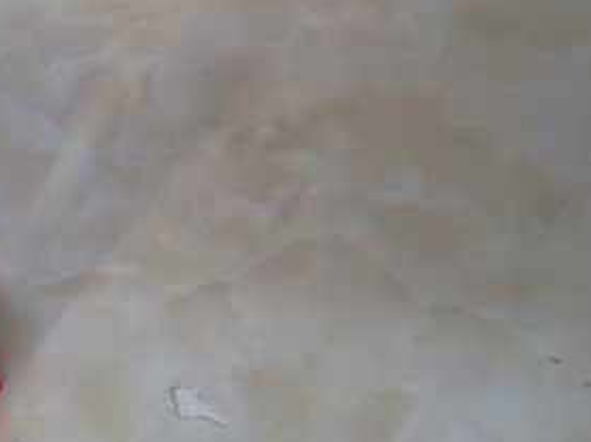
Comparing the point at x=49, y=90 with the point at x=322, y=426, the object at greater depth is the point at x=49, y=90.
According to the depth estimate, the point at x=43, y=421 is 9 inches from the camera.
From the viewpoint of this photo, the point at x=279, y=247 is 8 inches away.
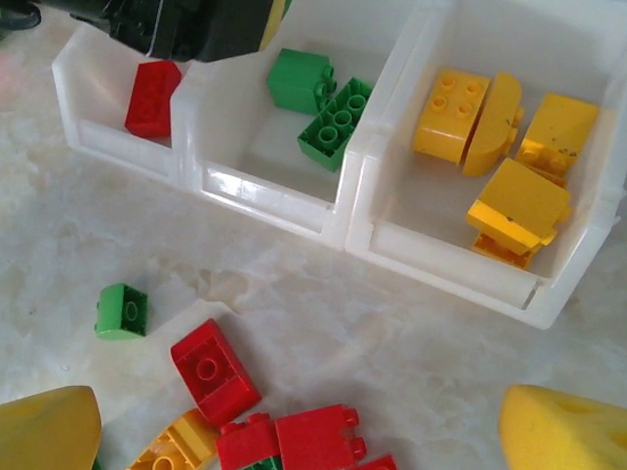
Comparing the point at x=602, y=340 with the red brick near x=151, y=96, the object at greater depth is the red brick near x=151, y=96.
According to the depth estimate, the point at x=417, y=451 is 10 inches from the camera.
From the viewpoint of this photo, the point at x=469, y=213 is 10 inches away.
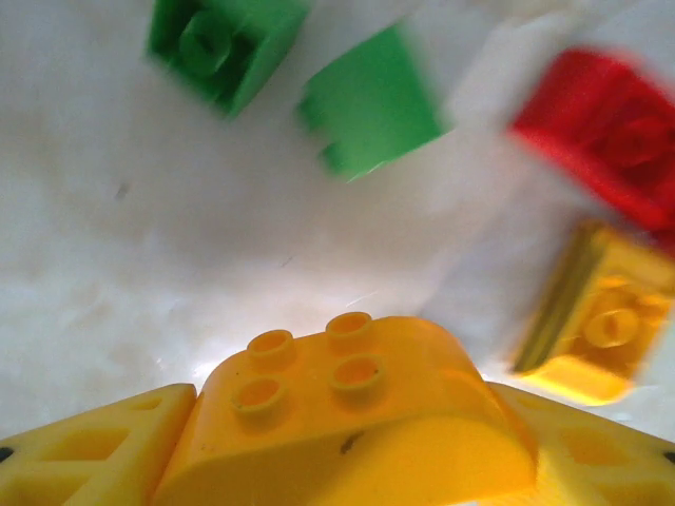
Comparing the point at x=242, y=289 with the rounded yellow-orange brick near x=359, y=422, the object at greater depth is the point at x=242, y=289.
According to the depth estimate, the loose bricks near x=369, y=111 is 4 inches from the camera.
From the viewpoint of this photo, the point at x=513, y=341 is 6 inches away.
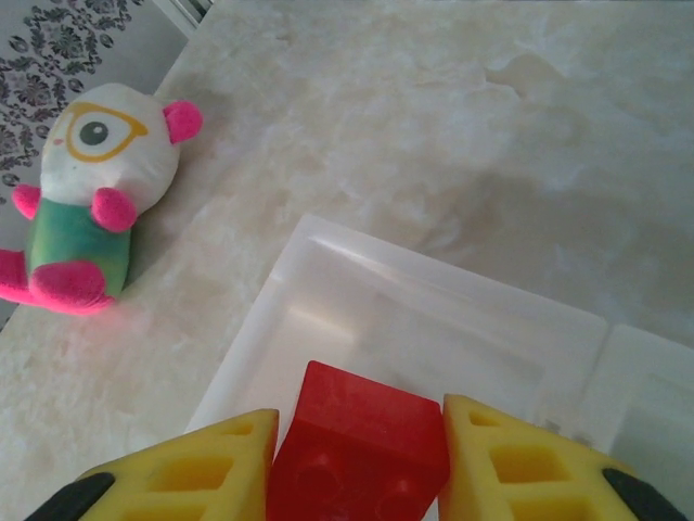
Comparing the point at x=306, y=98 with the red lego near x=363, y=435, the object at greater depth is the point at x=306, y=98.
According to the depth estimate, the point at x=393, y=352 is 9 inches from the camera.
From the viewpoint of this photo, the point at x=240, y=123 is 14 inches away.
